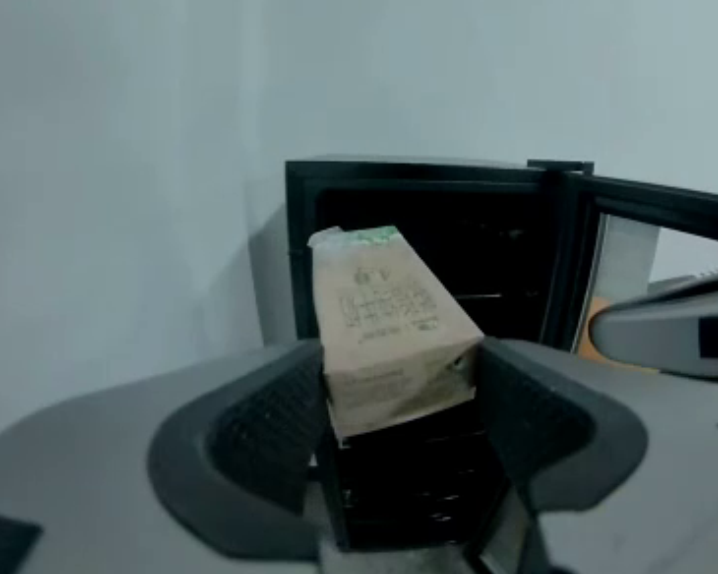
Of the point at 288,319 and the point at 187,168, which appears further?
the point at 288,319

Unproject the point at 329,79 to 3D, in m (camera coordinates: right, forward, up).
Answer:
(-0.078, 0.549, 0.451)

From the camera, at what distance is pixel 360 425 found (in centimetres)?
10.4

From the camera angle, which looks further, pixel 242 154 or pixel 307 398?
pixel 242 154

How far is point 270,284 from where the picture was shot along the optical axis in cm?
77.5

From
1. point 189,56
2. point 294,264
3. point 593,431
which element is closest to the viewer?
point 593,431

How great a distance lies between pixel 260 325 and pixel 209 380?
0.753 metres

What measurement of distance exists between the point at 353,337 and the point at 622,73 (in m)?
0.987

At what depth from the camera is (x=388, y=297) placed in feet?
0.375

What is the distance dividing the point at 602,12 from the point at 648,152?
0.439 metres

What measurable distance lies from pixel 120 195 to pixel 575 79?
1.045 meters

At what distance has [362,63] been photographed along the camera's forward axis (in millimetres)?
530

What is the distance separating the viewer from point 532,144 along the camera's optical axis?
1.957 feet

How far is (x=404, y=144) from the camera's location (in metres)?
0.614

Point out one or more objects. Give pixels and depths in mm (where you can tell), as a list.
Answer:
- fridge (437, 234)
- carton (386, 325): 106 mm

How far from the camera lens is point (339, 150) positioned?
62.6 cm

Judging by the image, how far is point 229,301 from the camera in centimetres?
73.8

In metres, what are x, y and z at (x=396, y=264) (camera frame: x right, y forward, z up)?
(0.016, 0.126, 0.009)
